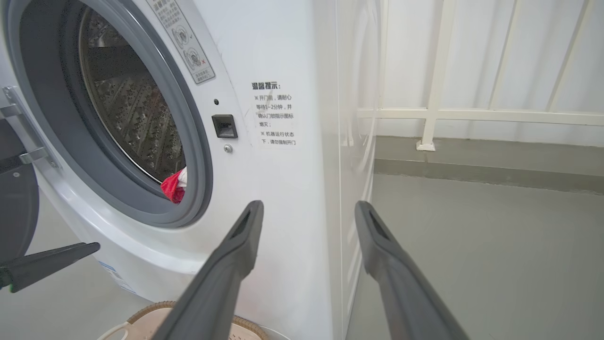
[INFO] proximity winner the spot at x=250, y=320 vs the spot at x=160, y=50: The spot at x=160, y=50.
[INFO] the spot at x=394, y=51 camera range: 85 cm.
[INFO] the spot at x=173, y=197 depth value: 37 cm.
